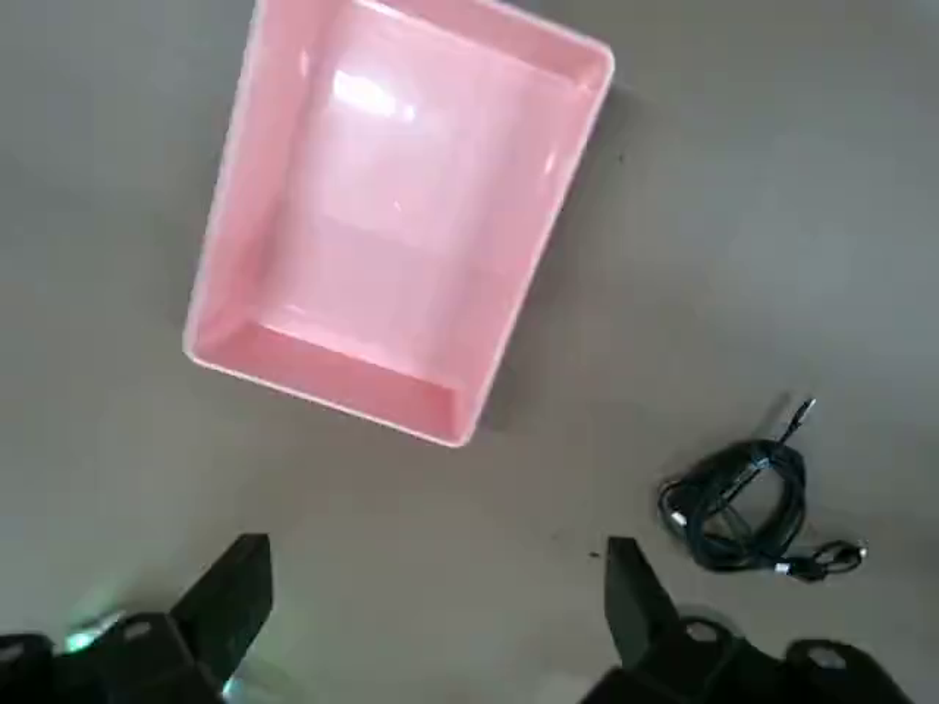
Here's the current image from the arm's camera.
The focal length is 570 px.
Q: Determine the axial distance between the fingertips and the pink box near (408,135). Use centimetres.
A: 36.2cm.
Q: how far left or right do the fingers have to go to be in line with the pink box near (408,135)
Use centimetres.
A: 5.3cm left.
Q: From the hand camera, give the pink box near (408,135)'s vertical offset from the gripper centerline. Use centimetres.
A: 20.1cm up.
